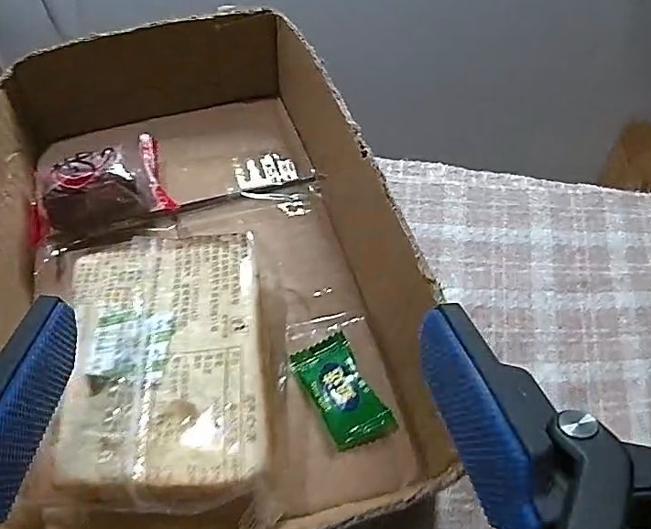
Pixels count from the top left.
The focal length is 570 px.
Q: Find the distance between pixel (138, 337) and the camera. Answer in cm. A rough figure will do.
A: 20
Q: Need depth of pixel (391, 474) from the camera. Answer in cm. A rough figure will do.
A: 21
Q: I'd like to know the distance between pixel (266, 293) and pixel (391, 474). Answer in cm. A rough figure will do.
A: 9
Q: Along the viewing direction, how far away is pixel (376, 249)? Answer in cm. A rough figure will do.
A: 23
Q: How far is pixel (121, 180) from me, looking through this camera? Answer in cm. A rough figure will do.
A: 25
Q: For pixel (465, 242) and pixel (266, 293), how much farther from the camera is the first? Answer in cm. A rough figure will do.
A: 5
